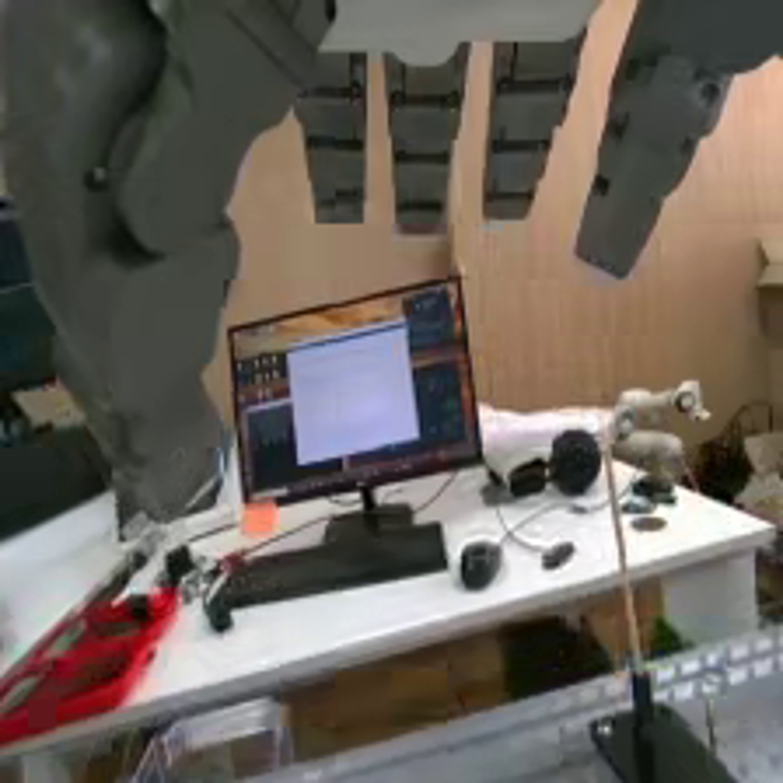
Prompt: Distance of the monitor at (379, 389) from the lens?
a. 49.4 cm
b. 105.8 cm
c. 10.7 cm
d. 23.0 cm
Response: b

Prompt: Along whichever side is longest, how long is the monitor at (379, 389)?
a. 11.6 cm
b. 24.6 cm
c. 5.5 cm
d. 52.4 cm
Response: d

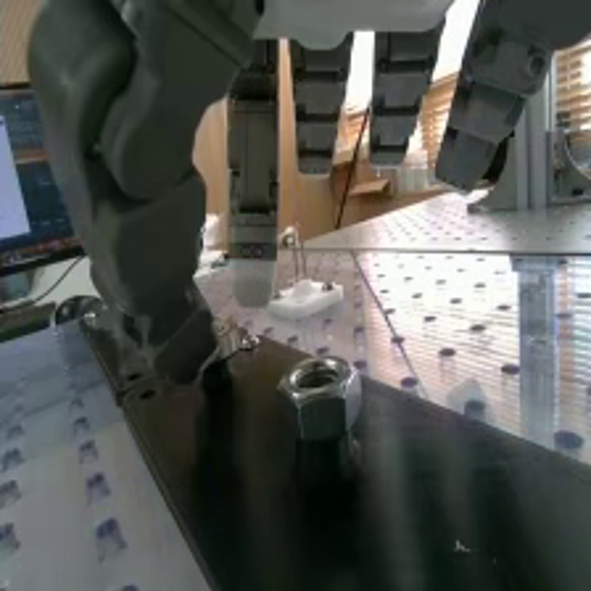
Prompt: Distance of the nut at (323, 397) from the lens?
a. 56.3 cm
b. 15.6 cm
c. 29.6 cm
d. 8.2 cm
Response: d

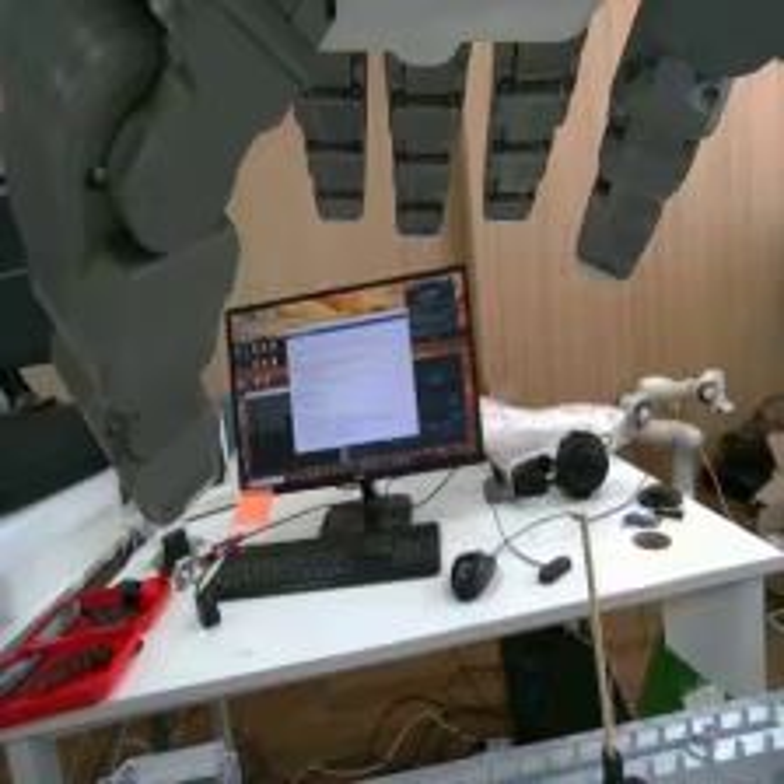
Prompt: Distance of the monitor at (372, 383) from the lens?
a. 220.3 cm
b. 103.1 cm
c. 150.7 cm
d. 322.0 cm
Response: b

